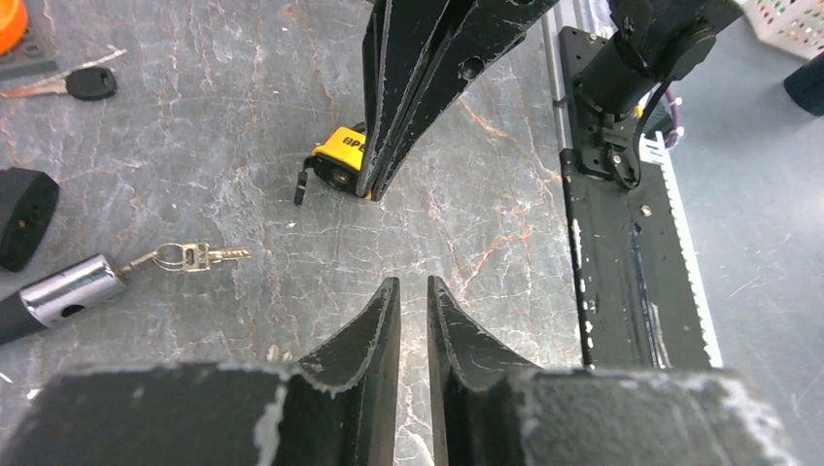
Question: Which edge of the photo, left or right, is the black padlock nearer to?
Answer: left

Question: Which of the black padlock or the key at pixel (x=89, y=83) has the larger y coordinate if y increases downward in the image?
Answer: the black padlock

